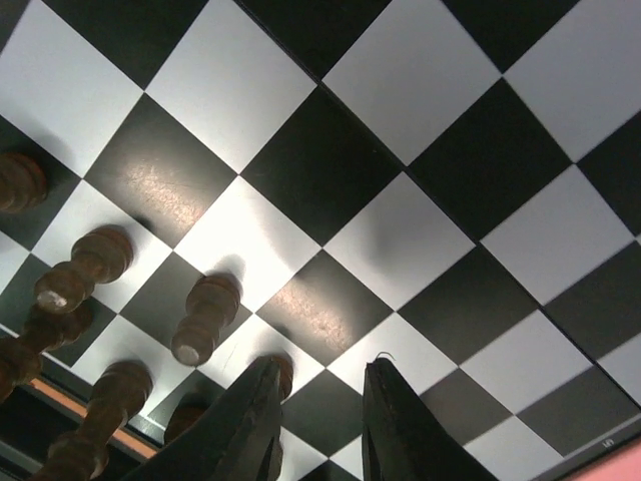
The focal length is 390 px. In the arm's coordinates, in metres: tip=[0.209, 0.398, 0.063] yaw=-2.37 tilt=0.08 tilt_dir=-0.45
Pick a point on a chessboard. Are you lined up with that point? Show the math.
Chessboard: at (408, 172)
Going straight down, the gripper lands at: (328, 311)
Offset right in the image ≈ 0.021 m
Offset up in the image ≈ 0.044 m
Image right, in the arm's axes = (cos(yaw), sin(yaw)) = (cos(-2.37), sin(-2.37)) = (-0.717, -0.697)
Image up, in the arm's axes = (-sin(yaw), cos(yaw)) = (0.697, -0.717)
Move = offset right · image right + offset up · image up = 0.021 · (-0.717, -0.697) + 0.044 · (0.697, -0.717) = (0.016, -0.046) m
Goal = tip + move = (0.209, 0.398) + (0.016, -0.046) = (0.225, 0.352) m
Distance to move = √(0.016² + (-0.046)²) = 0.049 m
Lined up (within 0.02 m)? 0.049 ≥ 0.02, so no
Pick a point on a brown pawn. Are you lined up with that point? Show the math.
Brown pawn: at (103, 253)
Going straight down, the gripper lands at: (328, 311)
Offset right in the image ≈ -0.063 m
Offset up in the image ≈ 0.023 m
Image right, in the arm's axes = (cos(yaw), sin(yaw)) = (cos(-2.37), sin(-2.37)) = (-0.717, -0.697)
Image up, in the arm's axes = (-sin(yaw), cos(yaw)) = (0.697, -0.717)
Move = offset right · image right + offset up · image up = -0.063 · (-0.717, -0.697) + 0.023 · (0.697, -0.717) = (0.061, 0.027) m
Goal = tip + move = (0.209, 0.398) + (0.061, 0.027) = (0.270, 0.425) m
Distance to move = √(0.061² + 0.027²) = 0.067 m
Lined up (within 0.02 m)? 0.067 ≥ 0.02, so no
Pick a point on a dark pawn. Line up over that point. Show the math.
Dark pawn: at (23, 182)
Going straight down, the gripper lands at: (328, 311)
Offset right in the image ≈ -0.081 m
Offset up in the image ≈ 0.043 m
Image right, in the arm's axes = (cos(yaw), sin(yaw)) = (cos(-2.37), sin(-2.37)) = (-0.717, -0.697)
Image up, in the arm's axes = (-sin(yaw), cos(yaw)) = (0.697, -0.717)
Move = offset right · image right + offset up · image up = -0.081 · (-0.717, -0.697) + 0.043 · (0.697, -0.717) = (0.088, 0.026) m
Goal = tip + move = (0.209, 0.398) + (0.088, 0.026) = (0.297, 0.424) m
Distance to move = √(0.088² + 0.026²) = 0.092 m
Lined up to begin with (within 0.02 m)? 0.092 ≥ 0.02, so no
